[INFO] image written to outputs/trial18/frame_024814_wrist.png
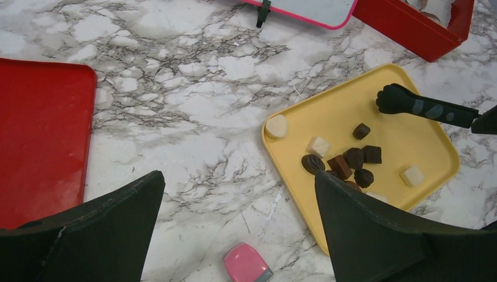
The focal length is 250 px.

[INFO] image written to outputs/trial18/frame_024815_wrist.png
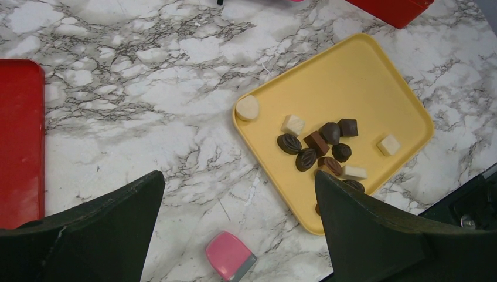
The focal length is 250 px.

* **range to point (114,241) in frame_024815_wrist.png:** 93 millimetres
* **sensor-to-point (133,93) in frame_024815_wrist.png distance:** 325 millimetres
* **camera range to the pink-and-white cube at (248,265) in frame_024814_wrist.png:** 299 millimetres
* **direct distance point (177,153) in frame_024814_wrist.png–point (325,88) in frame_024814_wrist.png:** 256 millimetres
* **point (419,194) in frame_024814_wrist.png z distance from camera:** 404 millimetres
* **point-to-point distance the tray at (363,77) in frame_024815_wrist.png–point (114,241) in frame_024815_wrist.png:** 441 millimetres
